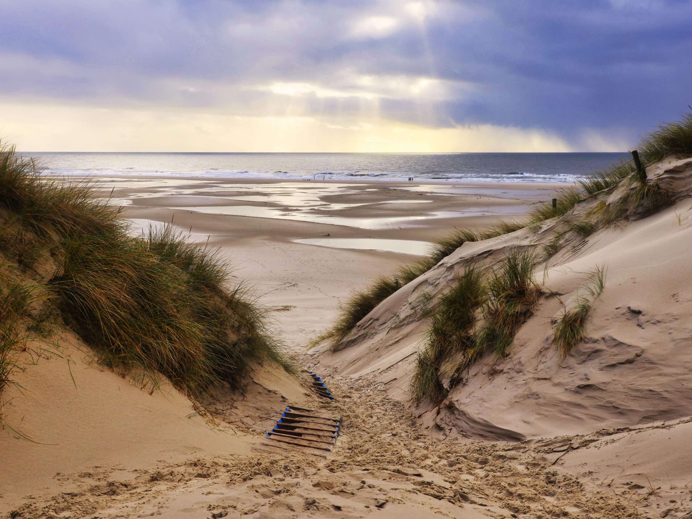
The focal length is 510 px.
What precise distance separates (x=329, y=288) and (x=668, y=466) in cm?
1088

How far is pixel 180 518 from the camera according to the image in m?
2.38

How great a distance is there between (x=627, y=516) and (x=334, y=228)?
20.8m

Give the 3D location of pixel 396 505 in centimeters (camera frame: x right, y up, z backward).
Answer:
(26, -129, -266)

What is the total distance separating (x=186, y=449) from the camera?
10.7ft

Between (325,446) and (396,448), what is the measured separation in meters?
0.57

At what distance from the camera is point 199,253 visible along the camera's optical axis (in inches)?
231

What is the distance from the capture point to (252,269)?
15290mm

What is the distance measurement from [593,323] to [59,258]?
434 centimetres

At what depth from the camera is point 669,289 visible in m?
4.04

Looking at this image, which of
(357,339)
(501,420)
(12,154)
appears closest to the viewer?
(501,420)

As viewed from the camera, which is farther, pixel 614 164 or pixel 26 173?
pixel 614 164

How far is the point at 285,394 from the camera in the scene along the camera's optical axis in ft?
16.8

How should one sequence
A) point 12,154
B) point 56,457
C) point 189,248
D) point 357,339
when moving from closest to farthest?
1. point 56,457
2. point 12,154
3. point 189,248
4. point 357,339

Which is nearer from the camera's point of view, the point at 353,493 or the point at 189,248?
the point at 353,493

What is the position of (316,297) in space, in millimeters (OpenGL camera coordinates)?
(-727, -945, -12633)

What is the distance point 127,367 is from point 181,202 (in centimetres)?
3177

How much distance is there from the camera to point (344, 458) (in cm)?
375

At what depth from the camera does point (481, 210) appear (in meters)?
28.7

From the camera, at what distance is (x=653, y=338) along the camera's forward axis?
12.3 ft

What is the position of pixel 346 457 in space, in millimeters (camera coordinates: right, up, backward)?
(1, -1483, -3794)

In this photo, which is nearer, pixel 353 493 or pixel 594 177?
pixel 353 493

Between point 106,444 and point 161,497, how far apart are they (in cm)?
64
